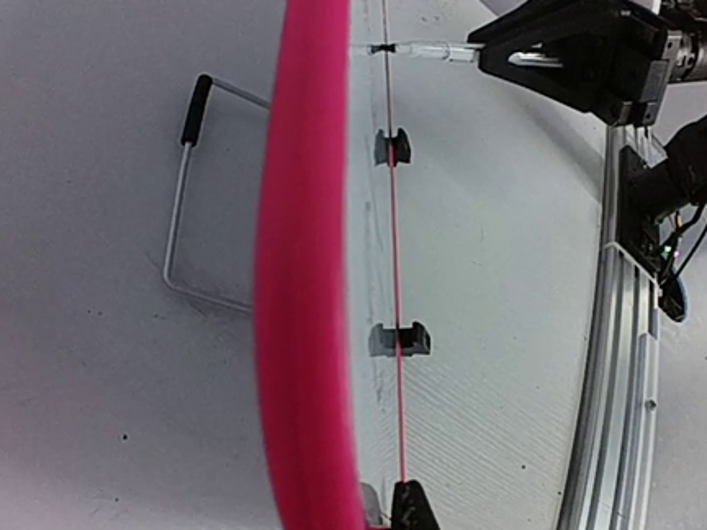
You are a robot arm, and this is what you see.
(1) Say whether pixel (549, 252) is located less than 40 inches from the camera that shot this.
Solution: Yes
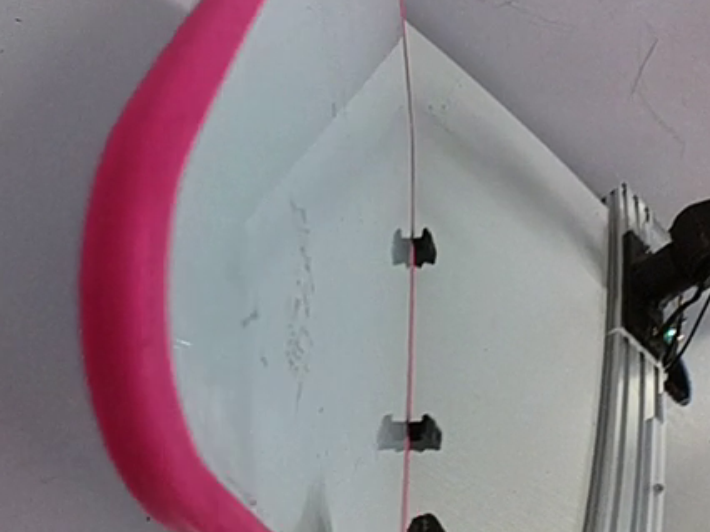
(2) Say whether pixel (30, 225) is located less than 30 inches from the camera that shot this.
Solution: Yes
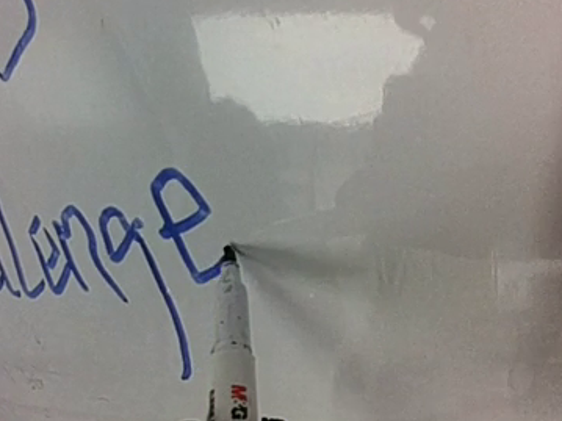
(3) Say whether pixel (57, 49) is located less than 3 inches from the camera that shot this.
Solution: No
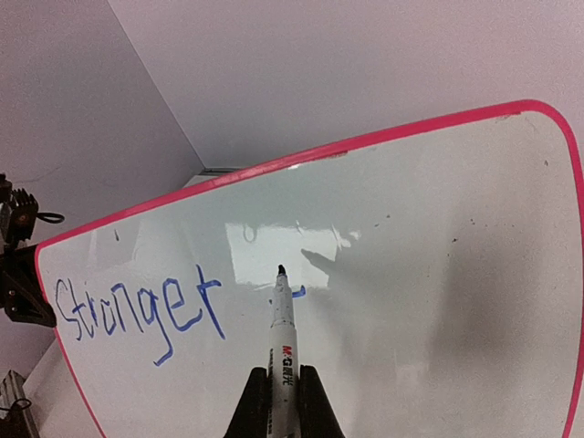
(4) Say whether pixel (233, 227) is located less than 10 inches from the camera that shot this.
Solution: Yes
